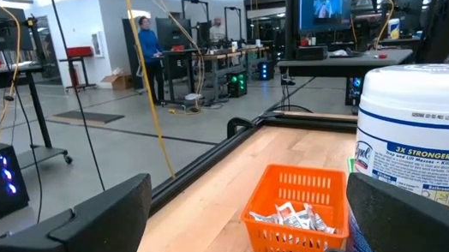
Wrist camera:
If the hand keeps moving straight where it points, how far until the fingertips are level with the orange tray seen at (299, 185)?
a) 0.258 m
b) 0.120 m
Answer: a) 0.258 m
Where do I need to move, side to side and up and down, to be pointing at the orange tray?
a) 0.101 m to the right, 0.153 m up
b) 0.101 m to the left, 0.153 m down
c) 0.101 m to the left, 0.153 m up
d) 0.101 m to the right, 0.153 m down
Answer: d) 0.101 m to the right, 0.153 m down
